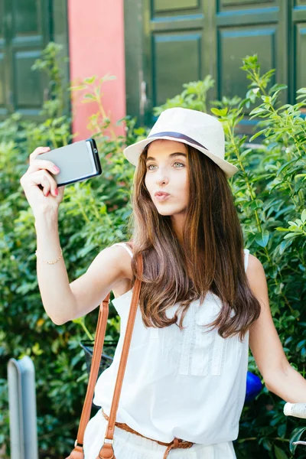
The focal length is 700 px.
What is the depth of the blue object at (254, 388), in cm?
246.5
